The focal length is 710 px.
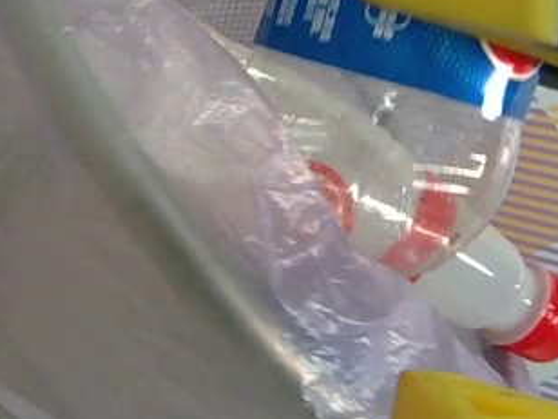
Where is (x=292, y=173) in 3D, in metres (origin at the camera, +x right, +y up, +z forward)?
(0.002, 0.006, 0.117)

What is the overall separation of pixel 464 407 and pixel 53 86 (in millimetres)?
70

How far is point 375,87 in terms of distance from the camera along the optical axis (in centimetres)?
14.2

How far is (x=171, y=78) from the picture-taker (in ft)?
0.361

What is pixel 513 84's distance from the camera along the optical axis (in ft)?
0.479

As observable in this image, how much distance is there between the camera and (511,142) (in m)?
0.152

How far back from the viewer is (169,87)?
110 mm

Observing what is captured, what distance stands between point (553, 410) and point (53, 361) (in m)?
0.072

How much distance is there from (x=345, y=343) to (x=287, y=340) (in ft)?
0.035

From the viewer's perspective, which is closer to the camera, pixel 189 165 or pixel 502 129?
pixel 189 165

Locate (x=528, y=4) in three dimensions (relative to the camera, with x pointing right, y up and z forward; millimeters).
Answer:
(40, 34, 121)

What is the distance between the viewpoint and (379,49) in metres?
0.140

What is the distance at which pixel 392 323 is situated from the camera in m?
0.121

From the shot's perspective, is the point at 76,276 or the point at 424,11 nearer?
the point at 76,276

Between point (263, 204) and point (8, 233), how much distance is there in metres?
0.041

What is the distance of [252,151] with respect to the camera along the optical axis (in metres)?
0.114

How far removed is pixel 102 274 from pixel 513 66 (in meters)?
0.089

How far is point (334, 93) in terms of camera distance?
5.60 inches

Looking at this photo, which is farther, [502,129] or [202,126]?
[502,129]

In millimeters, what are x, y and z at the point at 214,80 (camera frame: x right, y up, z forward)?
(-10, 21, 114)
